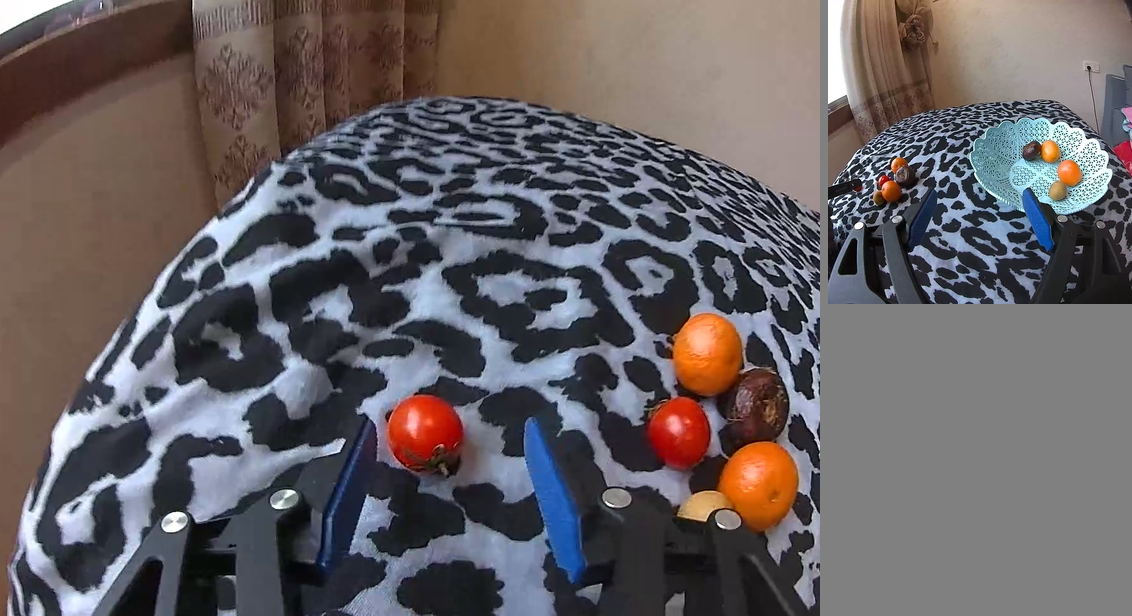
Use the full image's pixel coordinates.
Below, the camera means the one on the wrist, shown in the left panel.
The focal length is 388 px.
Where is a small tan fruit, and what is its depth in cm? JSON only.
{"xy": [704, 505], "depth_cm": 10.8}
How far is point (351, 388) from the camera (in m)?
0.15
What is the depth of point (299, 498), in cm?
7.1
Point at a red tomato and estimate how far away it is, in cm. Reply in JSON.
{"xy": [425, 436], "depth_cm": 12.5}
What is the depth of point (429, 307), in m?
0.18
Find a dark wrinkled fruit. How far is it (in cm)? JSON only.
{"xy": [754, 407], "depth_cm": 13.3}
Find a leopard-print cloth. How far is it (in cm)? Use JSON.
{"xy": [455, 262], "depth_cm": 20.5}
